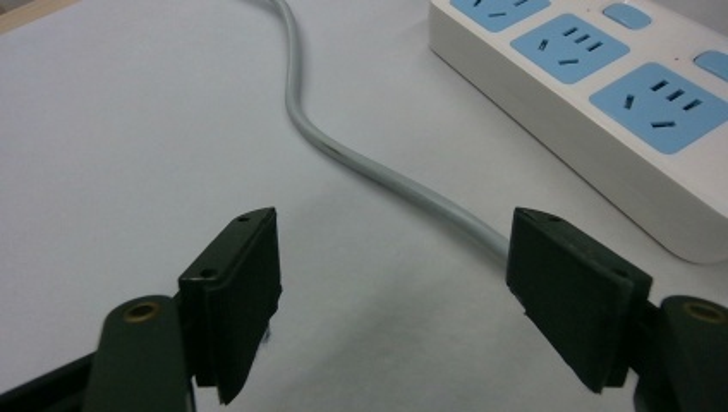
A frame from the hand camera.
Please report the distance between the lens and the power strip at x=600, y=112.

13.4 cm.

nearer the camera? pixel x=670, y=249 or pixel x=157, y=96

Pixel x=670, y=249.

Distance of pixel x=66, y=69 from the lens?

24.6 cm.

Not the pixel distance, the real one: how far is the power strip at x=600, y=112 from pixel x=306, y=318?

13.2 cm.

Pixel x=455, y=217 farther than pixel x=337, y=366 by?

2.2 cm.

